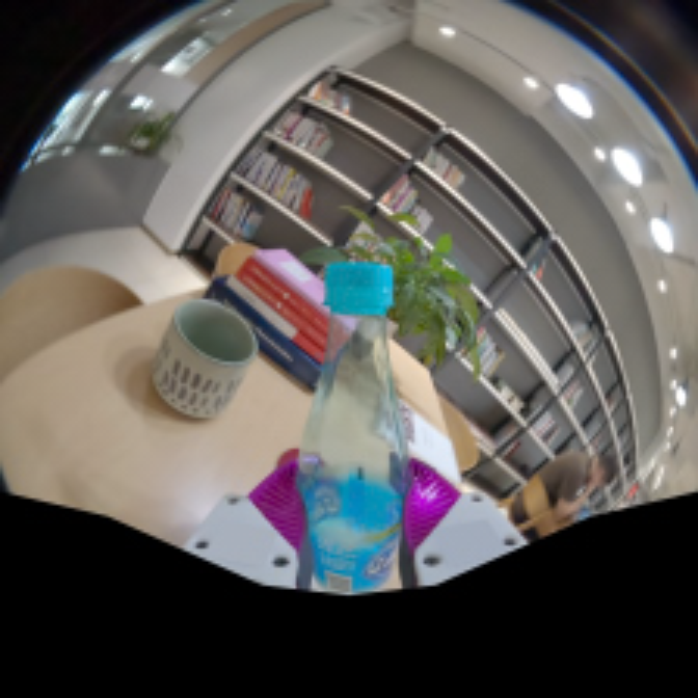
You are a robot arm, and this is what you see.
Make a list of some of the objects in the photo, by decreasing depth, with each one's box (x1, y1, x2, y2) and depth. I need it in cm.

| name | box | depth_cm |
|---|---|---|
| bookshelf | [224, 69, 639, 499] | 190.6 |
| wooden chair | [499, 474, 573, 539] | 111.1 |
| wooden chair | [439, 396, 480, 474] | 88.0 |
| wooden chair | [215, 243, 259, 277] | 74.5 |
| dark blue book | [206, 277, 321, 390] | 42.4 |
| red book | [240, 256, 330, 346] | 40.9 |
| red book | [237, 259, 327, 355] | 40.4 |
| ceramic cup | [153, 299, 259, 418] | 29.5 |

